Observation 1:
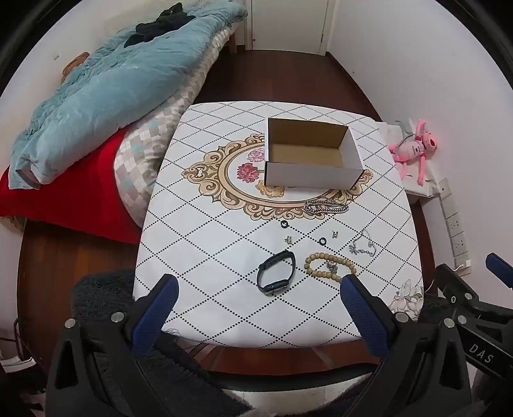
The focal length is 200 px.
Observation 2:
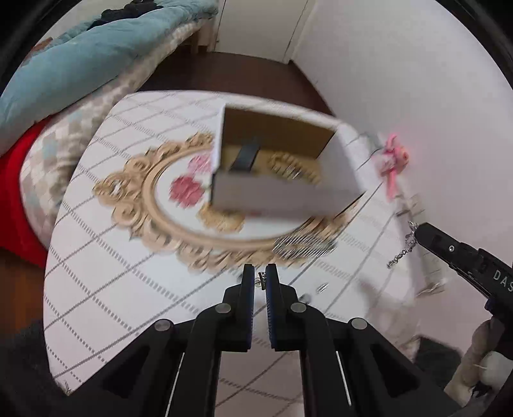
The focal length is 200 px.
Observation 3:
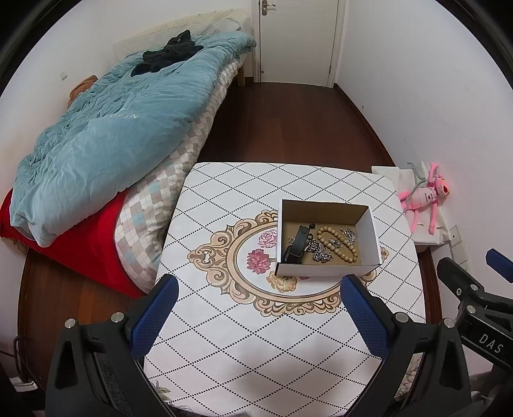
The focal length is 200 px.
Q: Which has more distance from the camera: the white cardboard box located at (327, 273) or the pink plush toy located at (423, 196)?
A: The pink plush toy.
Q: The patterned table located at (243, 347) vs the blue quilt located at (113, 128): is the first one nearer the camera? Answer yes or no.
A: Yes.
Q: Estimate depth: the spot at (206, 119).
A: 64.9 centimetres.
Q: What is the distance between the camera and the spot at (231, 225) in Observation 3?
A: 39.7 centimetres.
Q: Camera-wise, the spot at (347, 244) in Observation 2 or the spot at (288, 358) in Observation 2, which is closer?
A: The spot at (288, 358) in Observation 2.
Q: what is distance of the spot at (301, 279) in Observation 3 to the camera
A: 33.7 centimetres.
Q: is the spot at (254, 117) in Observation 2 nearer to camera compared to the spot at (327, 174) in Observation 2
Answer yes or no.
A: Yes.
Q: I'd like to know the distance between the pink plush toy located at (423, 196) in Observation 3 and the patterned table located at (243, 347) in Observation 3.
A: 90.9 centimetres.
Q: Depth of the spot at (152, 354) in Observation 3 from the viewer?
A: 25.5 centimetres.
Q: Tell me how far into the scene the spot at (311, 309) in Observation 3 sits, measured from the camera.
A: 30.7 centimetres.
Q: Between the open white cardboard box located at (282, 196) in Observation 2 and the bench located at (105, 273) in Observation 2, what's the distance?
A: 21.4 centimetres.
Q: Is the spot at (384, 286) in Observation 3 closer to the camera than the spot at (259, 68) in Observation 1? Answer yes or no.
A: Yes.
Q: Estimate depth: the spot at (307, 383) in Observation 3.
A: 23.5 centimetres.
